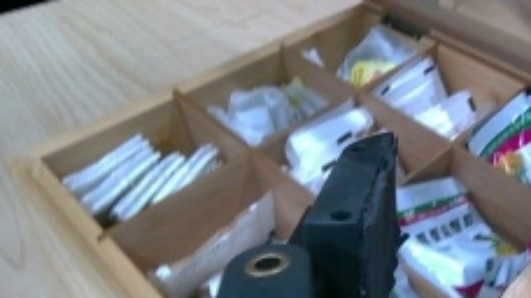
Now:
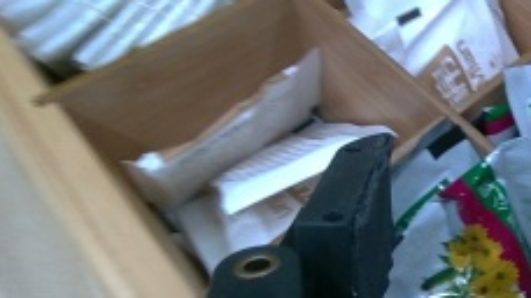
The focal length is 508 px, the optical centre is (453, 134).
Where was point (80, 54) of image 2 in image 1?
[116, 209]
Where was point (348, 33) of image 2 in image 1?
[290, 180]
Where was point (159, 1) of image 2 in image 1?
[167, 170]
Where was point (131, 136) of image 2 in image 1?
[149, 258]
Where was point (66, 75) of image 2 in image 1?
[108, 223]
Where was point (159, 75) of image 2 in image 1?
[170, 217]
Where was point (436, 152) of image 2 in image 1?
hidden
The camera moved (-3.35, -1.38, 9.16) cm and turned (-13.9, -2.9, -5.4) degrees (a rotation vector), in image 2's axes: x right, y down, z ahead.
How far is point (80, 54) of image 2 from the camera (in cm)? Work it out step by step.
Match in image 1: (116, 209)
Lens distortion: small
With the camera's turn undone = (116, 209) rotated by (13.9, 2.9, 5.4) degrees = (152, 55)
Parallax in x = 152 − 80 = 72 px
Pixels from centre = 152 − 453 = -301 px
Depth = (focal length × move right − pixels from centre × move ahead) ÷ parallax = (508 × (-3.35) − (-301) × 9.16) ÷ 72 = (-1701.8 − (-2757.16)) ÷ 72 = 1055.36 ÷ 72 = 14.7 cm
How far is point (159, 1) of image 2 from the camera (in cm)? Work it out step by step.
Match in image 1: (167, 170)
Lens distortion: small
With the camera's turn undone = (167, 170) rotated by (13.9, 2.9, 5.4) degrees = (199, 21)
Parallax in x = 199 − 159 = 40 px
Pixels from centre = 199 − 453 = -254 px
Depth = (focal length × move right − pixels from centre × move ahead) ÷ parallax = (508 × (-3.35) − (-254) × 9.16) ÷ 40 = (-1701.8 − (-2326.64)) ÷ 40 = 624.84 ÷ 40 = 15.6 cm
